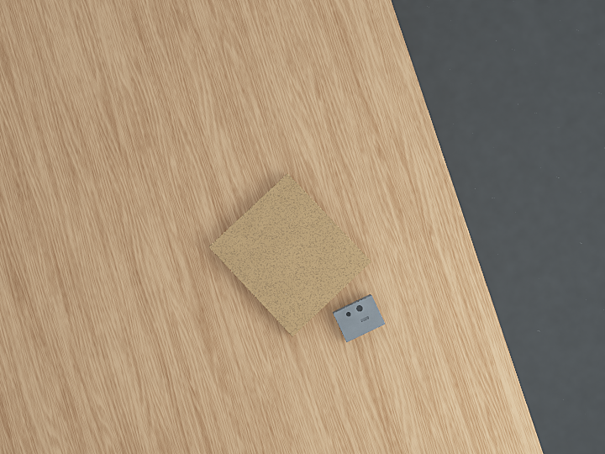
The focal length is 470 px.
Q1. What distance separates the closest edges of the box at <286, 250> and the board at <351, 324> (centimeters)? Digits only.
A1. 1.7

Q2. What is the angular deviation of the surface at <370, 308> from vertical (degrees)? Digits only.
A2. 90

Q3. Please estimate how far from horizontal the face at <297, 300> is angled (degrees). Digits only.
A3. 0

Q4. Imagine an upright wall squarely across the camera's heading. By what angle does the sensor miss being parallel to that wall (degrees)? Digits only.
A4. 87

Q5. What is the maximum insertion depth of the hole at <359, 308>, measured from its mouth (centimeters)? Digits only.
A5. 0.7

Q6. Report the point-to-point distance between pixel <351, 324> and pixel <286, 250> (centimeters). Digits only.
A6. 15.4

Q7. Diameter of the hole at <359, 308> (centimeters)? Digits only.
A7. 1.0

